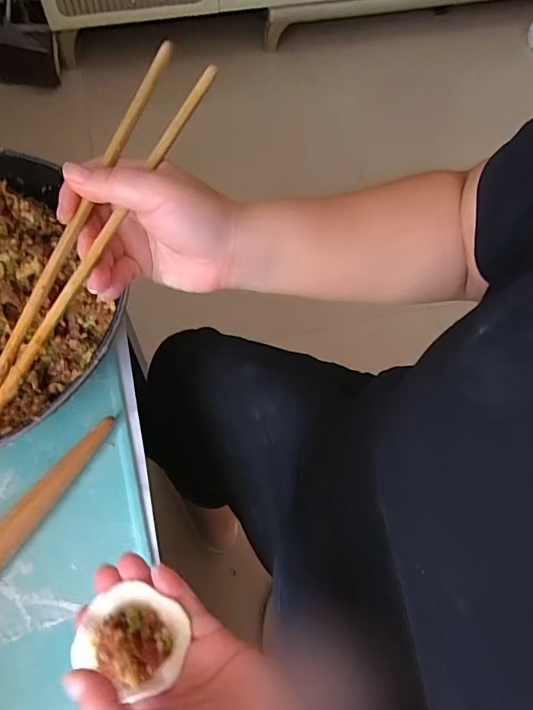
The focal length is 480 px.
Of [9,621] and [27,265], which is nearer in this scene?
[9,621]

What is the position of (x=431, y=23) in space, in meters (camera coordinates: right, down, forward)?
(0.680, -1.365, 2.059)

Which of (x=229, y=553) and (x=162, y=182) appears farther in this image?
(x=229, y=553)

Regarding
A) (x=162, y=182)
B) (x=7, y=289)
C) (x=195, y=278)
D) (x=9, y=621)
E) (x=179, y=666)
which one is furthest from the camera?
(x=7, y=289)

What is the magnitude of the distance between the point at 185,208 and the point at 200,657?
239 millimetres

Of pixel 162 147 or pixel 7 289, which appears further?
pixel 7 289

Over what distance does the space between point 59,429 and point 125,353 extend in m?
0.092

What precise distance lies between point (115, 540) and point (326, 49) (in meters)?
2.261

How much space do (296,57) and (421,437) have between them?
228.8cm

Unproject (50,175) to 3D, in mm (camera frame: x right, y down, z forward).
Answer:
(-212, -175, 474)

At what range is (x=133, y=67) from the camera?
1907 millimetres

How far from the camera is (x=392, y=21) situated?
1.998 m

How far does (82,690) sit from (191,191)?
0.255m

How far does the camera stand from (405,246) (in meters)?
0.341

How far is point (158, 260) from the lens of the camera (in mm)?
319

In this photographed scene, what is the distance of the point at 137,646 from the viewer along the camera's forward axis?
225 mm

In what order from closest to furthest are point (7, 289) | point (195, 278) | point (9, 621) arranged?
point (195, 278) → point (9, 621) → point (7, 289)

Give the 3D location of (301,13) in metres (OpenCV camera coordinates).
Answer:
(0.130, -1.279, 1.868)

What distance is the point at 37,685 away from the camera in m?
0.325

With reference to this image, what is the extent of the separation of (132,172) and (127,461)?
25.0 centimetres

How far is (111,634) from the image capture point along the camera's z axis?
23.0 centimetres

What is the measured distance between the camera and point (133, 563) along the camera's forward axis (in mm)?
253

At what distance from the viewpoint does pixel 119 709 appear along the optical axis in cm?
19.4
